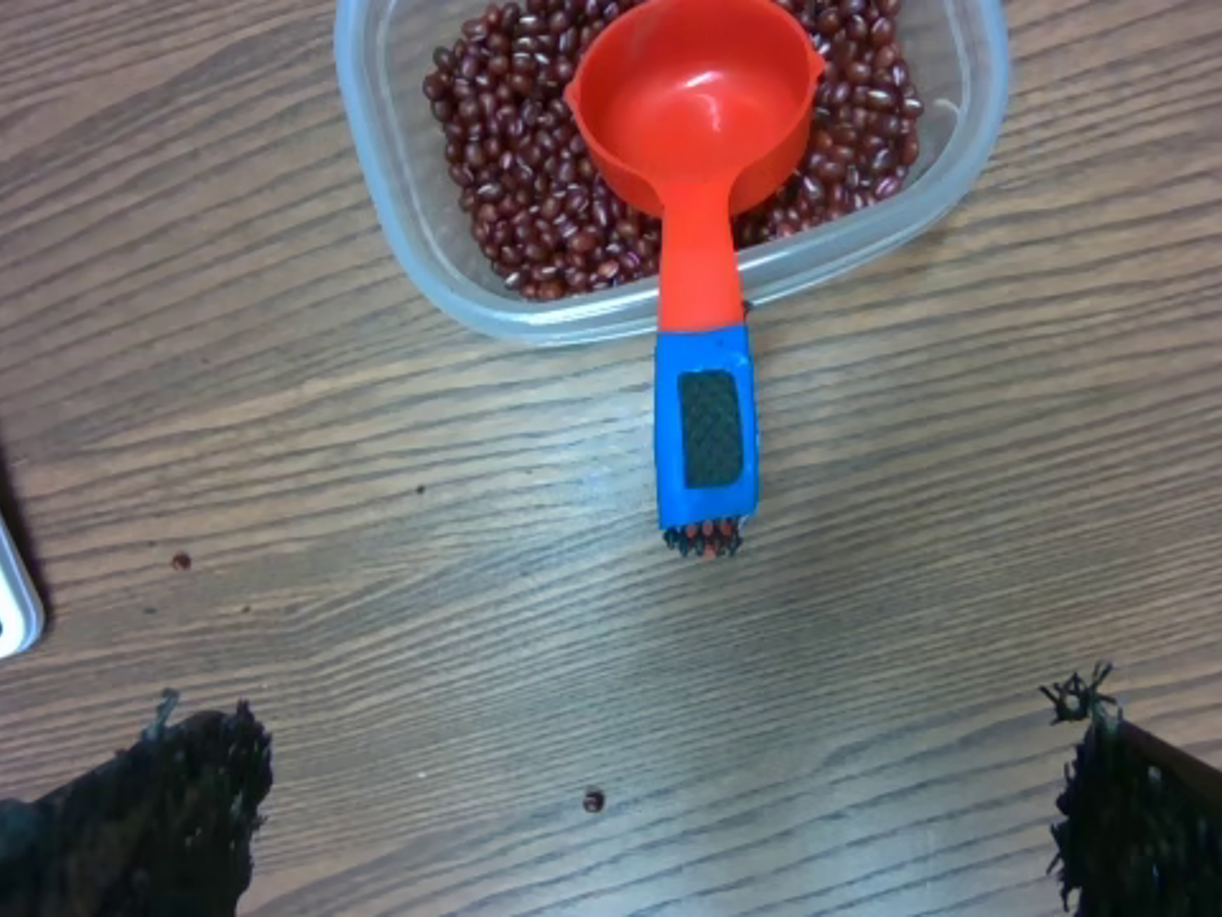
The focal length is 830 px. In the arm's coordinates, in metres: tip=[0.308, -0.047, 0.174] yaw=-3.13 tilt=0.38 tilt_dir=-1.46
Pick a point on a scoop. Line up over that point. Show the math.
Scoop: at (696, 77)
Going straight down, the gripper lands at: (699, 532)
Error right in the image ≈ 0.000 m
Error up in the image ≈ 0.138 m
Image right, in the arm's axes = (cos(yaw), sin(yaw)) = (cos(-3.13), sin(-3.13)) = (-1.000, -0.012)
Image up, in the arm's axes = (-sin(yaw), cos(yaw)) = (0.012, -1.000)
Move = error right × image right + error up × image up = 0.000 × (-1.000, -0.012) + 0.138 × (0.012, -1.000) = (0.002, -0.138) m
Target = tip + move = (0.308, -0.047) + (0.002, -0.138) = (0.310, -0.185) m
Distance to move = √(0.002² + (-0.138)²) = 0.138 m
Lined up before the move (within 0.02 m)? 0.138 ≥ 0.02, so no
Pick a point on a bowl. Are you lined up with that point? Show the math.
Bowl: at (464, 294)
Going straight down, the gripper lands at: (699, 532)
Error right in the image ≈ -0.057 m
Error up in the image ≈ 0.070 m
Image right, in the arm's axes = (cos(yaw), sin(yaw)) = (cos(-3.13), sin(-3.13)) = (-1.000, -0.012)
Image up, in the arm's axes = (-sin(yaw), cos(yaw)) = (0.012, -1.000)
Move = error right × image right + error up × image up = -0.057 × (-1.000, -0.012) + 0.070 × (0.012, -1.000) = (0.058, -0.069) m
Target = tip + move = (0.308, -0.047) + (0.058, -0.069) = (0.366, -0.116) m
Distance to move = √(0.058² + (-0.069)²) = 0.090 m
Lined up (within 0.02 m)? 0.090 ≥ 0.02, so no
